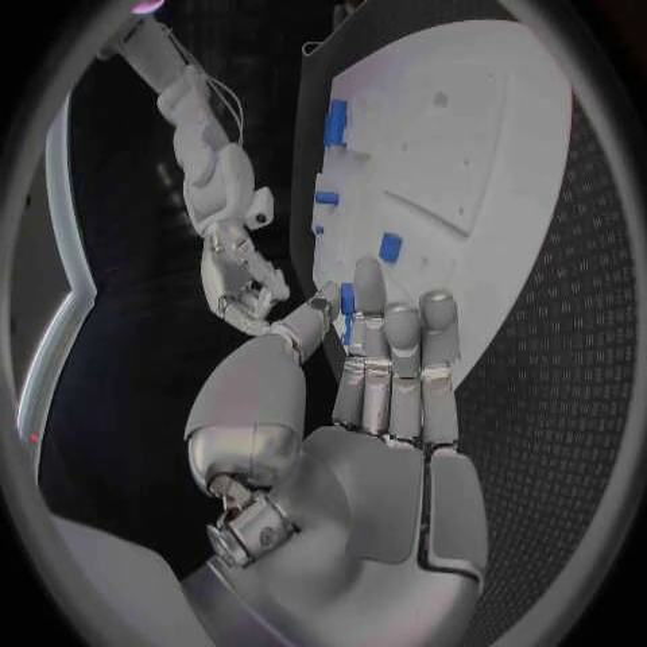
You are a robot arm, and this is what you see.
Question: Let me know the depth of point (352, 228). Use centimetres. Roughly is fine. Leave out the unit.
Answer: 25

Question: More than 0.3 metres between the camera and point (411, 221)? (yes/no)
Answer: No.

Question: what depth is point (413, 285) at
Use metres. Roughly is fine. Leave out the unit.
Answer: 0.16

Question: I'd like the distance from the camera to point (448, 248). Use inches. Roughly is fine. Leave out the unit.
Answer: 5

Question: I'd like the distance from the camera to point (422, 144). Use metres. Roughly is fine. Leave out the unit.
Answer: 0.12

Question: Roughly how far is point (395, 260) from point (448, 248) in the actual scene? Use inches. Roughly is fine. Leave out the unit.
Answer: 2

